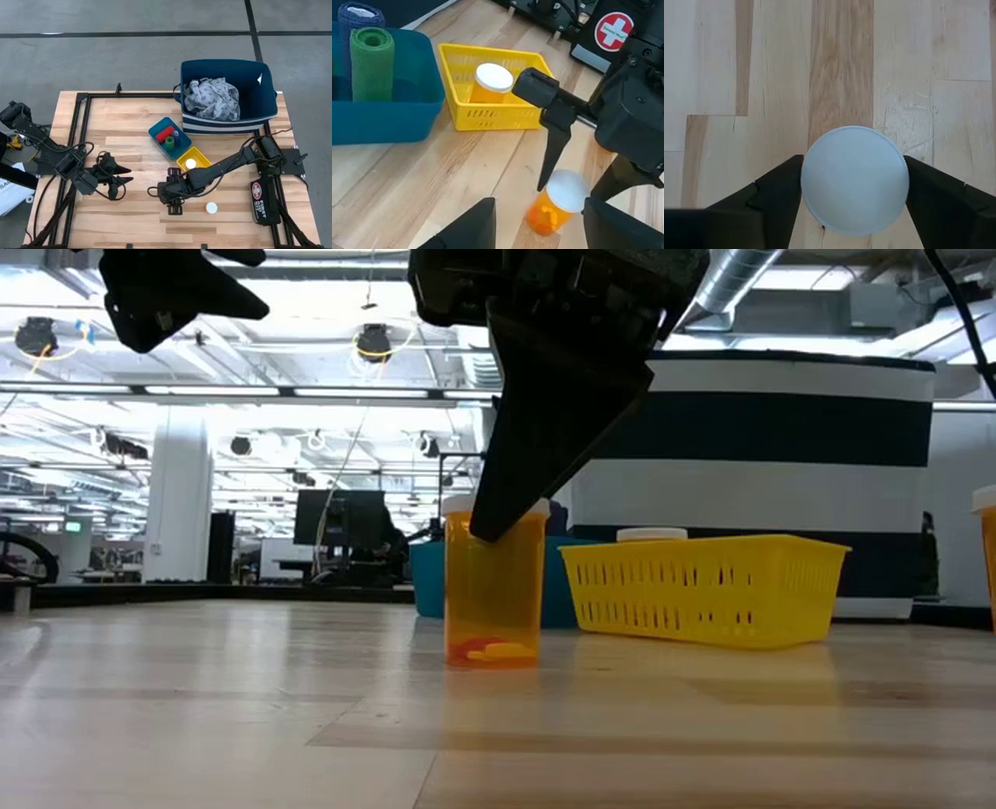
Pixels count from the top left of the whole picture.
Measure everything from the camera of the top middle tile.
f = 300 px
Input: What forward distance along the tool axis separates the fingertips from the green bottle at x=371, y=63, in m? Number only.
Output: 0.185
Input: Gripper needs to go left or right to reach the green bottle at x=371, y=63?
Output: left
